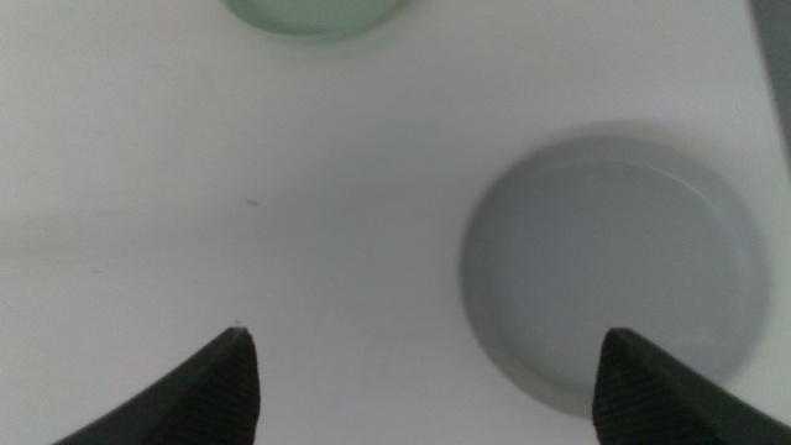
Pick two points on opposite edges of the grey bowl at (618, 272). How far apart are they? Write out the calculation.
Real span ≈ 19.5 cm
Opposite edges: (463, 307), (761, 233)
Apparent span = √((761 - 463)² + (307 - 233)²) = 307 px
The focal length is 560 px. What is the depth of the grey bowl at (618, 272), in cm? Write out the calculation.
Distance from the camera = focal length × real span / apparent span = 560 × 19.5 / 307 = 35.6 cm
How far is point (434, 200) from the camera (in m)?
0.392
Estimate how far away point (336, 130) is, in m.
0.420
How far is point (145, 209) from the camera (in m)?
0.420
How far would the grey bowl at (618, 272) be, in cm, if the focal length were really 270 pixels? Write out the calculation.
Distance from the camera = focal length × real span / apparent span = 270 × 19.5 / 307 = 17.1 cm
